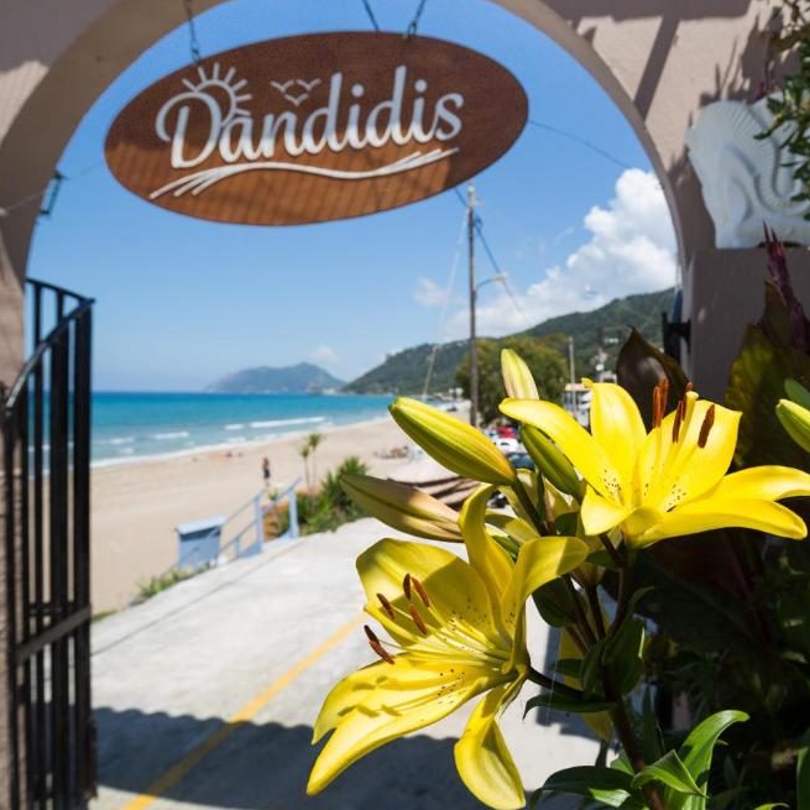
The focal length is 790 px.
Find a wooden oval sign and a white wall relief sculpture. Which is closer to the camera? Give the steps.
Wooden oval sign: pixel (314, 127), depth ≈ 250.5 cm
White wall relief sculpture: pixel (748, 177), depth ≈ 220.5 cm
Compare the depths: 220.5 < 250.5
Closer: white wall relief sculpture
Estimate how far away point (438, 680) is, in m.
0.856
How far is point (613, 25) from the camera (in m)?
2.435
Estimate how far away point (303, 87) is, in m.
2.513
